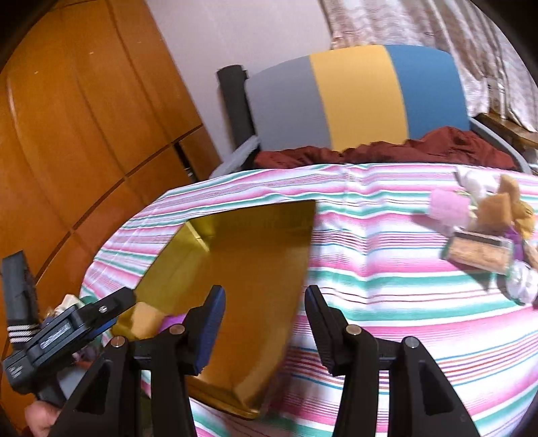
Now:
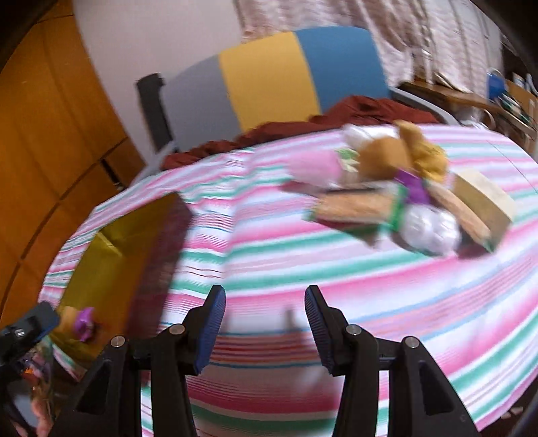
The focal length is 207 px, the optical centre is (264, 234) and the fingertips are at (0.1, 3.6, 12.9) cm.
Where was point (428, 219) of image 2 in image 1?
[524, 274]
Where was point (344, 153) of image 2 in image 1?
[462, 195]
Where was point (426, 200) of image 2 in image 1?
[522, 256]
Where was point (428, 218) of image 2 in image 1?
[524, 274]
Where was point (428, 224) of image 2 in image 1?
[523, 279]
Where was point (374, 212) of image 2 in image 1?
[497, 264]
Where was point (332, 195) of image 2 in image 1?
[461, 239]
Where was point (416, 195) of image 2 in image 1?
[517, 251]
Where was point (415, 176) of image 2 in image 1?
[517, 233]
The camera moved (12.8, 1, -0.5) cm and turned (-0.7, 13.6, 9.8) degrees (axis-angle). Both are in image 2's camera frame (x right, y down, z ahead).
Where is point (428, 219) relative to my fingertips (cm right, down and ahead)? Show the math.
Match in image 1: (524, 274)
Lens distortion: too large to triangulate
Estimated depth ≈ 15.5 cm
Right of the camera ≈ 16.2 cm
Down from the camera ≈ -1.5 cm
From the fingertips = (right, down, depth) − fingertips = (16.2, -1.5, 15.5) − (0.1, 3.6, 12.9) = (16.1, -5.1, 2.6) cm
Is that point where the fingertips would close? no
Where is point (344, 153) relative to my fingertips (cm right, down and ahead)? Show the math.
Match in image 1: (462, 195)
Lens distortion: too large to triangulate
Estimated depth ≈ 28.2 cm
Right of the camera ≈ 12.2 cm
Down from the camera ≈ -12.5 cm
From the fingertips = (right, down, depth) − fingertips = (12.2, -12.5, 28.2) − (0.1, 3.6, 12.9) = (12.1, -16.1, 15.3) cm
Is that point where the fingertips would close? no
